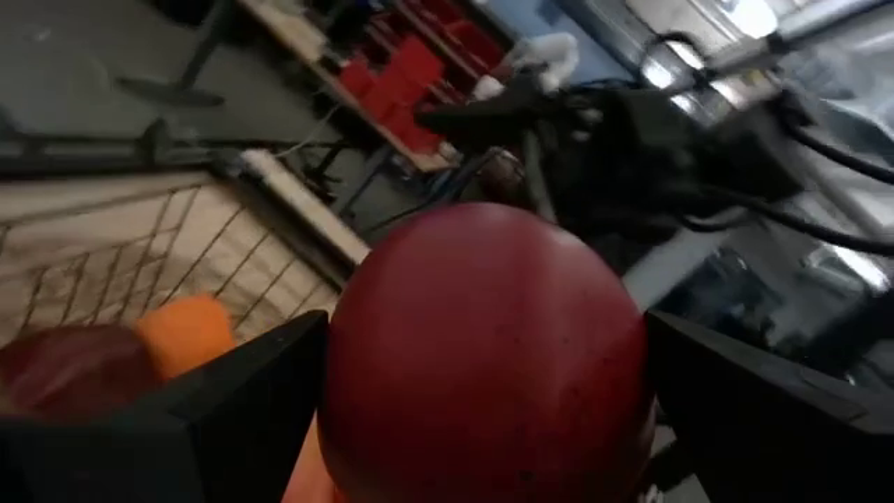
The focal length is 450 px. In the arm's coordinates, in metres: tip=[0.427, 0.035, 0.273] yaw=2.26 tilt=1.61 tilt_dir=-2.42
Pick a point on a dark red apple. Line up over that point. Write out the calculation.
Dark red apple: at (481, 355)
Spot straight below the gripper: (491, 334)
Error right in the picture: about -0.010 m
Error up in the picture: about -0.028 m
Picture right, in the arm's axes = (cos(yaw), sin(yaw)) = (cos(2.26), sin(2.26)) = (-0.636, 0.772)
Picture up, in the arm's axes = (-sin(yaw), cos(yaw)) = (-0.772, -0.636)
Move = error right * picture right + error up * picture up = -0.010 * (-0.636, 0.772) + (-0.028) * (-0.772, -0.636) = (0.028, 0.010) m
Target = tip + move = (0.427, 0.035) + (0.028, 0.010) = (0.455, 0.045) m
Length of the move = sqrt(0.028^2 + 0.010^2) = 0.030 m
Lined up to begin with (within 0.02 m)? 0.030 >= 0.02, so no
